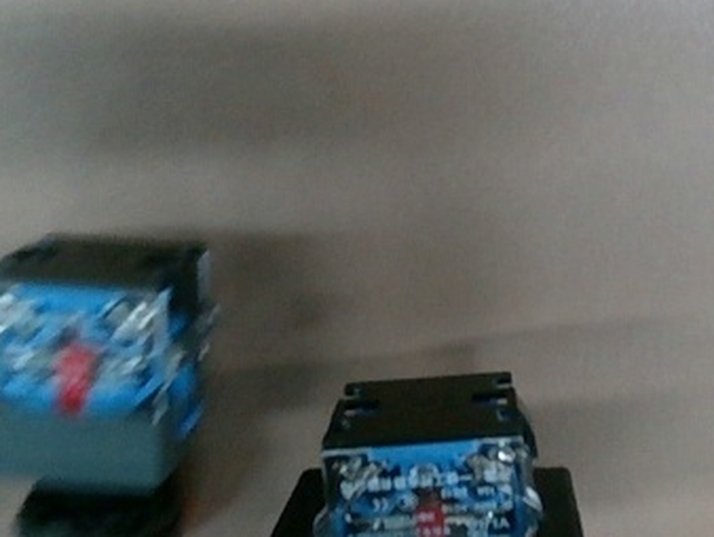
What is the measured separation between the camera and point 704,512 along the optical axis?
185 mm

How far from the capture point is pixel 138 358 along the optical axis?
15.8cm

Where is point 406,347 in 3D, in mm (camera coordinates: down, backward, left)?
(17, -178, -11)

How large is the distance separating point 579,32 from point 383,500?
3.64 inches

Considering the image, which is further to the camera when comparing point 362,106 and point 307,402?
point 307,402

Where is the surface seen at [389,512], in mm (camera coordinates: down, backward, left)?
(39, -133, -6)

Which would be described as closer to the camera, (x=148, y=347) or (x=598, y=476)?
(x=148, y=347)

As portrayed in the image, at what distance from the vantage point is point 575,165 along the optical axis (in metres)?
0.161

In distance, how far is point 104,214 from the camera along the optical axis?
0.175 m

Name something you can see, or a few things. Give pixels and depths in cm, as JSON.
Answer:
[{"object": "red-capped button", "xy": [87, 381], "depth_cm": 15.9}]

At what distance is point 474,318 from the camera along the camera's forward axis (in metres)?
0.174

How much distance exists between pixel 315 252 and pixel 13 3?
0.241ft

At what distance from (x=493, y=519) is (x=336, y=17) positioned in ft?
0.311

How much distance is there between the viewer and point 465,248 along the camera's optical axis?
0.555 feet

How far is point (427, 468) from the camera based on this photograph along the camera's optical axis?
0.132 m

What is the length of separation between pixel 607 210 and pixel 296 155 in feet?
0.210

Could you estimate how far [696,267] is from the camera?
0.542 ft
